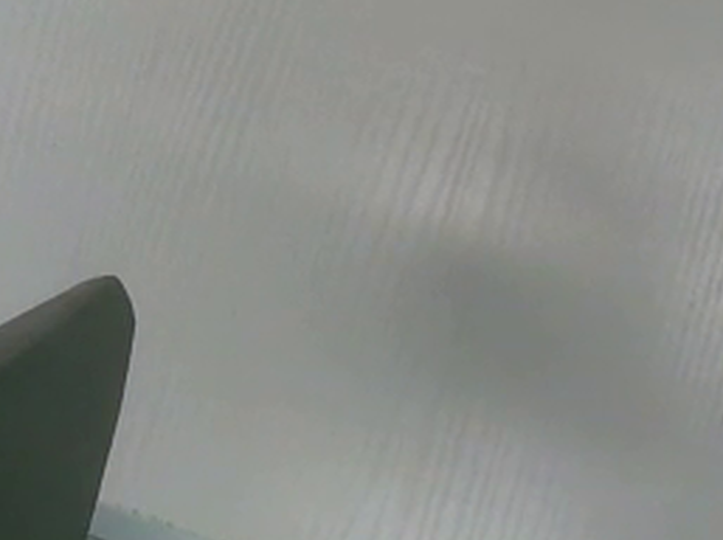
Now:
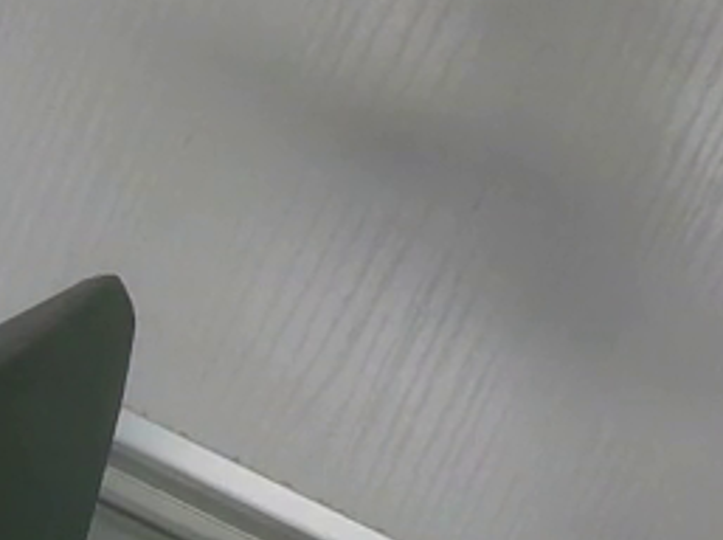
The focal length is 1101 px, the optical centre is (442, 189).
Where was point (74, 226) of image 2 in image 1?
[153, 393]
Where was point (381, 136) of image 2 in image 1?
[384, 286]
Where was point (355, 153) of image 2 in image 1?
[366, 303]
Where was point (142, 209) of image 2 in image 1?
[204, 372]
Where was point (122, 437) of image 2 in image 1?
out of view
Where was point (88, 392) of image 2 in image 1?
on the gripper
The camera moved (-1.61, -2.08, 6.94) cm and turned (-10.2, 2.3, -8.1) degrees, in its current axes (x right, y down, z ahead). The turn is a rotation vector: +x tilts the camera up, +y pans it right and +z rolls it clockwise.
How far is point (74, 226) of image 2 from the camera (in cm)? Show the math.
Same point in image 1: (153, 393)
Lens distortion: small
Corrected for the turn = (153, 393) rotated by (10.2, -2.3, 8.1) degrees = (97, 151)
Shift in y = 151 - 226 = -75 px
Pixels from centre = 151 - 189 = -38 px
Depth = (focal length * move down - pixels from centre * move ahead) / shift = (1101 * (-2.08) - (-38) * 6.94) / (-75) = (-2290.08 - (-263.72)) / (-75) = -2026.36 / (-75) = 27.0 cm
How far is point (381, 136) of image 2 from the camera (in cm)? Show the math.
Same point in image 1: (384, 286)
Lens distortion: small
Corrected for the turn = (384, 286) rotated by (10.2, -2.3, 8.1) degrees = (340, 78)
Shift in y = 78 - 136 = -58 px
Pixels from centre = 78 - 189 = -111 px
Depth = (focal length * move down - pixels from centre * move ahead) / shift = (1101 * (-2.08) - (-111) * 6.94) / (-58) = (-2290.08 - (-770.34)) / (-58) = -1519.74 / (-58) = 26.2 cm
